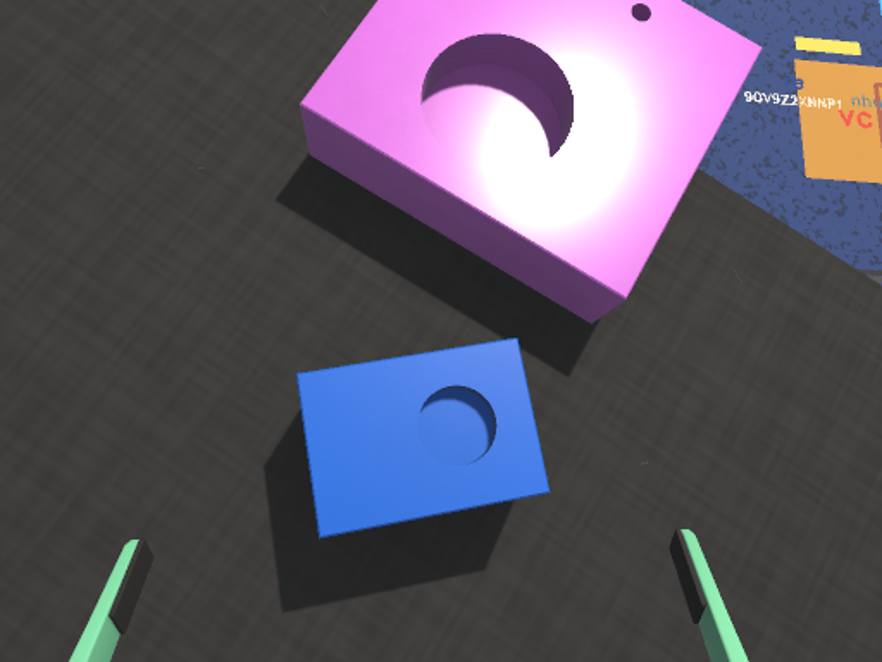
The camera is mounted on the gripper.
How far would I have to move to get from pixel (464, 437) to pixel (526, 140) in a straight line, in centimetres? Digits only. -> 10.3
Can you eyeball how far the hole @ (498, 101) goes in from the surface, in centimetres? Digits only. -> 1.6
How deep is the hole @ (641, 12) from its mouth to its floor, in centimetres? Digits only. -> 0.6
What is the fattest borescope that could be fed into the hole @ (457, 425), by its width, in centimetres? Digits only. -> 2.1
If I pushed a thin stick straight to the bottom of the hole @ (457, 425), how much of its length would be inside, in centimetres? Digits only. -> 0.5
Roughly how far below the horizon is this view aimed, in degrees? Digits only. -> 76
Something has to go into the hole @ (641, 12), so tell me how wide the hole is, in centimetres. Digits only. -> 0.7
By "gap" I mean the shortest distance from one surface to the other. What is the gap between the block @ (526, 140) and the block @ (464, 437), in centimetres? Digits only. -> 2.9
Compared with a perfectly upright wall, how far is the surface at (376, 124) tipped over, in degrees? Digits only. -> 90
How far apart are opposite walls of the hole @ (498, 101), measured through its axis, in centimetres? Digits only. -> 4.8
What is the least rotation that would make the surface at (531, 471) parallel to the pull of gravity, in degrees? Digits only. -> 90
